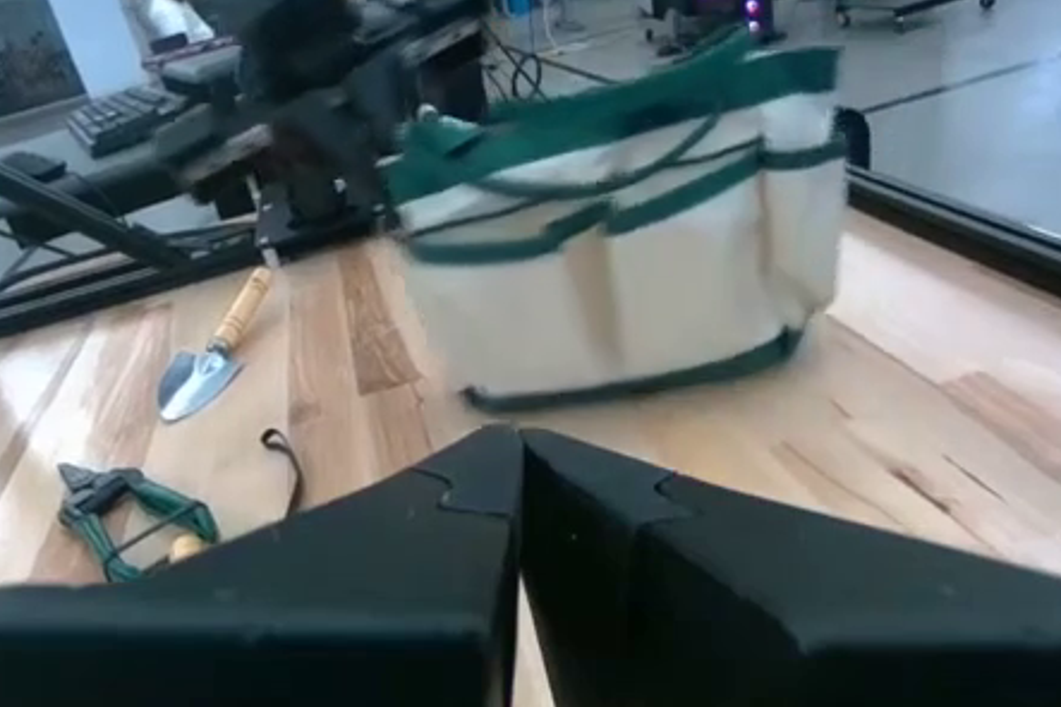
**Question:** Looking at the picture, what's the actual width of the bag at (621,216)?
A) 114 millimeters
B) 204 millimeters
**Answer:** B) 204 millimeters

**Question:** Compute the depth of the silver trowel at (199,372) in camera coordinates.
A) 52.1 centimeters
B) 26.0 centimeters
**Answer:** A) 52.1 centimeters

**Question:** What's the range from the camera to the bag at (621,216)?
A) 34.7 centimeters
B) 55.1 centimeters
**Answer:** A) 34.7 centimeters

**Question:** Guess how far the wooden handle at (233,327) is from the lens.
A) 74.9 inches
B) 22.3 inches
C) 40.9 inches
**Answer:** B) 22.3 inches

